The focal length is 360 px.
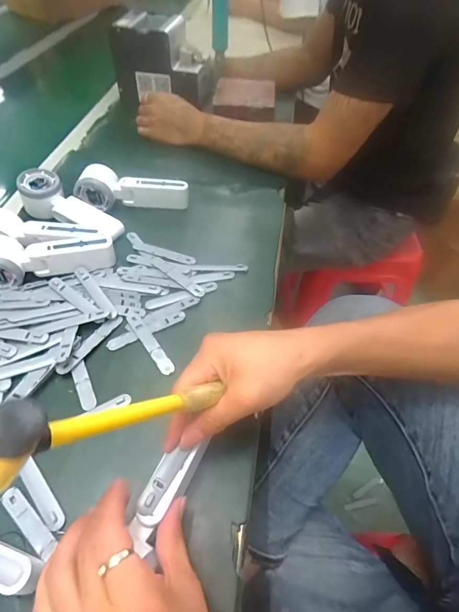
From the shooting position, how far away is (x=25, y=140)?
5.524 feet

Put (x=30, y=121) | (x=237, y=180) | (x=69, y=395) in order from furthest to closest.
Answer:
(x=30, y=121)
(x=237, y=180)
(x=69, y=395)

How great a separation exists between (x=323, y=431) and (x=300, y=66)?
833mm

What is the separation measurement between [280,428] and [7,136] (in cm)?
185.6

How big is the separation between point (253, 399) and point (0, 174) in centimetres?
198.6

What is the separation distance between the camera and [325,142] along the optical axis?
0.599 meters

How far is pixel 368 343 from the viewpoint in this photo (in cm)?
31.5

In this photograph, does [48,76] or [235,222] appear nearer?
[235,222]

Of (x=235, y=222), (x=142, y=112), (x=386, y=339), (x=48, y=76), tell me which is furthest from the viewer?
(x=48, y=76)

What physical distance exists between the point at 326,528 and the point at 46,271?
1.603ft

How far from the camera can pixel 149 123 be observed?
0.710 metres

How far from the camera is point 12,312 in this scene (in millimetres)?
427

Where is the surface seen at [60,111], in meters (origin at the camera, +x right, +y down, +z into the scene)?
(-0.737, -0.848, 1.586)

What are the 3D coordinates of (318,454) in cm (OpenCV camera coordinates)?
(9.9, 16.7, 40.9)

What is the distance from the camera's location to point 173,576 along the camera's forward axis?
0.778 ft

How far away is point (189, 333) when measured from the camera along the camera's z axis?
1.401 feet

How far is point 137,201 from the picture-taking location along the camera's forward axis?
566 mm

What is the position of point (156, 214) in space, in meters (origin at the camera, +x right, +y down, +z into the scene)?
(-0.114, -0.143, 0.568)

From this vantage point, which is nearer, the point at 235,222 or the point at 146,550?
the point at 146,550

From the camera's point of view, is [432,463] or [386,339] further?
[432,463]

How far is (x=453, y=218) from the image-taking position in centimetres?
131.0

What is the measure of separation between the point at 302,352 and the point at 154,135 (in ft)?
1.962

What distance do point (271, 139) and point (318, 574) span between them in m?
0.625
